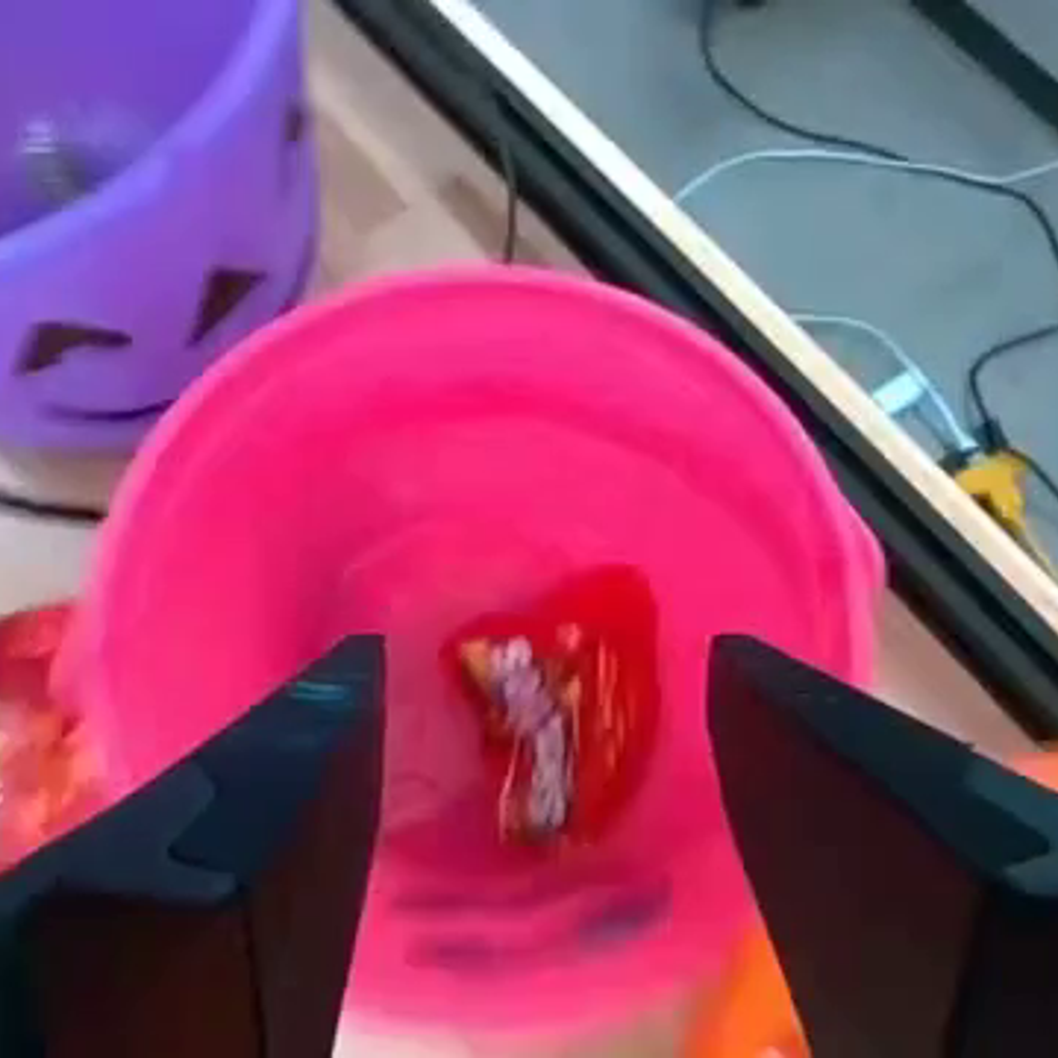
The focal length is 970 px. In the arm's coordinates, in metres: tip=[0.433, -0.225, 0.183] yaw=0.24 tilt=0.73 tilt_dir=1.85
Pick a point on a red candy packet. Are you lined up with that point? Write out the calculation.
Red candy packet: pixel (545, 703)
Where the gripper would land if lowered straight down: (543, 808)
Offset right in the image ≈ 0.001 m
Offset up in the image ≈ 0.028 m
Image right, in the arm's axes = (cos(yaw), sin(yaw)) = (cos(0.24), sin(0.24)) = (0.971, 0.238)
Image up, in the arm's axes = (-sin(yaw), cos(yaw)) = (-0.238, 0.971)
Move = offset right × image right + offset up × image up = 0.001 × (0.971, 0.238) + 0.028 × (-0.238, 0.971) = (-0.006, 0.027) m
New position = tip + move = (0.433, -0.225) + (-0.006, 0.027) = (0.427, -0.198) m
Length of the move = √((-0.006)² + 0.027²) = 0.028 m
Lined up (within 0.02 m)? 0.028 ≥ 0.02, so no
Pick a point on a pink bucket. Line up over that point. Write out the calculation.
Pink bucket: pixel (459, 412)
Where the gripper would land if lowered straight down: (543, 808)
Offset right in the image ≈ -0.020 m
Offset up in the image ≈ 0.091 m
Image right, in the arm's axes = (cos(yaw), sin(yaw)) = (cos(0.24), sin(0.24)) = (0.971, 0.238)
Image up, in the arm's axes = (-sin(yaw), cos(yaw)) = (-0.238, 0.971)
Move = offset right × image right + offset up × image up = -0.020 × (0.971, 0.238) + 0.091 × (-0.238, 0.971) = (-0.041, 0.084) m
New position = tip + move = (0.433, -0.225) + (-0.041, 0.084) = (0.392, -0.141) m
Length of the move = √((-0.041)² + 0.084²) = 0.093 m
Lined up before the move (within 0.02 m)? 0.093 ≥ 0.02, so no
